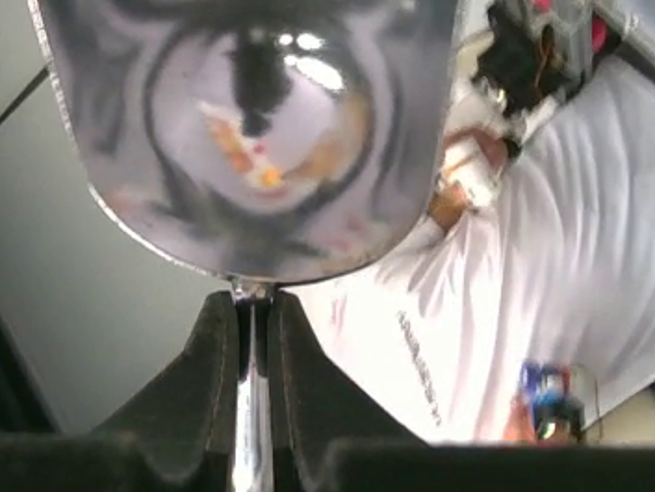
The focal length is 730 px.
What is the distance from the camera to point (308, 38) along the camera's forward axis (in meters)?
0.10

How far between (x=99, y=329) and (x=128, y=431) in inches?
118.52

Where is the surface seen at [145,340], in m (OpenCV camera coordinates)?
(-0.723, 0.373, 2.859)

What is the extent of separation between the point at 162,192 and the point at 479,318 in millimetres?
888

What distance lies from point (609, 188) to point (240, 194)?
2.874 ft

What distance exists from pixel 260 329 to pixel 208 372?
0.104ft

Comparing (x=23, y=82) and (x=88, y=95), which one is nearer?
(x=88, y=95)

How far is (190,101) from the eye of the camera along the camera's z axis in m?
0.11

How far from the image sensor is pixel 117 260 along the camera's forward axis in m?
2.92

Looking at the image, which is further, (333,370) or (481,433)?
(481,433)

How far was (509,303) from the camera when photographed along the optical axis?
3.139ft

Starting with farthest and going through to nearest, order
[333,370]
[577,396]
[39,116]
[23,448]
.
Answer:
[39,116], [577,396], [333,370], [23,448]

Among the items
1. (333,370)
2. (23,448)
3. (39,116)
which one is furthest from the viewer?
(39,116)

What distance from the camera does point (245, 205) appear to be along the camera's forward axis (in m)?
0.12

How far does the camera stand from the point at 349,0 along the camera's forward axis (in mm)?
100

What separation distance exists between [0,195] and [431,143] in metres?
3.37

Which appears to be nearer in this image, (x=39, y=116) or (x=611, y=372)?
(x=611, y=372)

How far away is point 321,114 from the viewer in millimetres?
111

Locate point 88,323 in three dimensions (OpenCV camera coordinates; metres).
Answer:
(-0.987, 0.320, 2.946)

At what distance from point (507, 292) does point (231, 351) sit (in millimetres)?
886

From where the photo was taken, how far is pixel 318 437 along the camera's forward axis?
7.7 cm

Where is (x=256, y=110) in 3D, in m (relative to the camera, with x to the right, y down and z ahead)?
(-0.011, -0.021, 0.111)

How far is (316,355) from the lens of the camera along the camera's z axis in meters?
0.11
